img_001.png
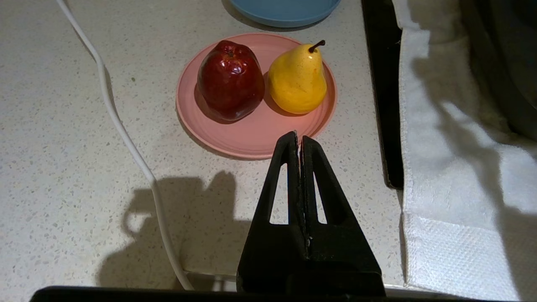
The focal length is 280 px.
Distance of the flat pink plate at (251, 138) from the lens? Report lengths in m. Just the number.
0.326
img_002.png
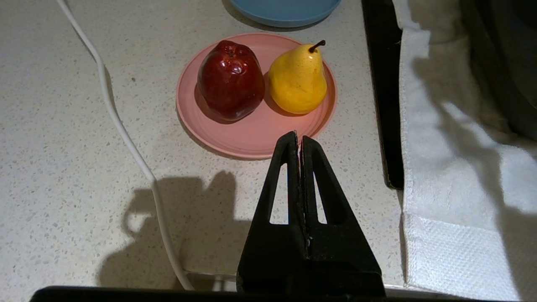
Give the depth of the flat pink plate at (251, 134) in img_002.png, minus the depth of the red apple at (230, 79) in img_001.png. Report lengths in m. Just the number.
0.054
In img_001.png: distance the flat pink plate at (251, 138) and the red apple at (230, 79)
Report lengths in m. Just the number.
0.078
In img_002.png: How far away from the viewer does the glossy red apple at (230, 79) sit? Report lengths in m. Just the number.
0.274
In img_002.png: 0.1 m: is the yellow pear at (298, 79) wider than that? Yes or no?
no
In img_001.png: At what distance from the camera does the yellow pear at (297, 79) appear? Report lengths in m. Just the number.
0.293
